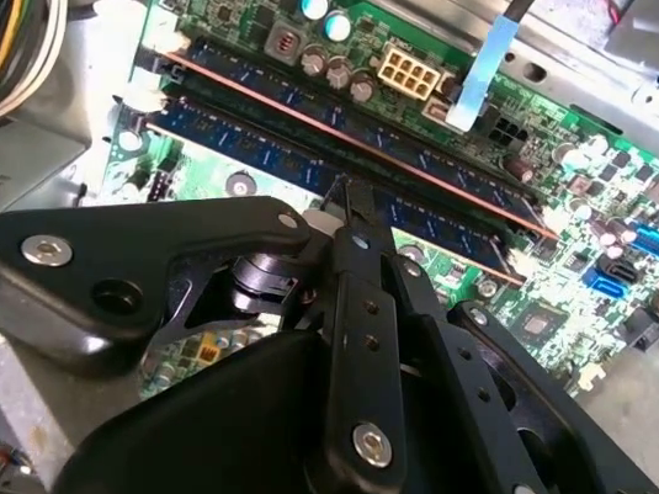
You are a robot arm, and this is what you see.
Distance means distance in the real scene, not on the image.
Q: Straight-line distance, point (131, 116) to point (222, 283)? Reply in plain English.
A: The Euclidean distance from point (131, 116) to point (222, 283) measures 9.9 cm.
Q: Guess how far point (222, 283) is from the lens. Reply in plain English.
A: The distance from the camera to point (222, 283) is 10.7 cm.
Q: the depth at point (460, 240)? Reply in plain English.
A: Point (460, 240) has a depth from the camera of 17.6 cm.
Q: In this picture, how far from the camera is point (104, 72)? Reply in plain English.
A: Along the camera's viewing axis, point (104, 72) is 17.5 cm out.
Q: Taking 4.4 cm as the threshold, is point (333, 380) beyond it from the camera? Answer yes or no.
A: yes
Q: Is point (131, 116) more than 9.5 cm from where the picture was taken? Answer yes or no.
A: yes
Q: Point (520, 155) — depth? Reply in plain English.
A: In this image, the depth of point (520, 155) is roughly 18.1 cm.
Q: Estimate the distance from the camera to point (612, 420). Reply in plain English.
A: The picture puts point (612, 420) at a depth of 22.7 cm.
